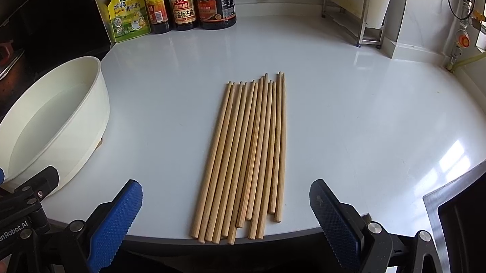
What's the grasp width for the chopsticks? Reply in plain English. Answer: Best guess: 9 centimetres.
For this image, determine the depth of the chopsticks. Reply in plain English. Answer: I'd estimate 23 centimetres.
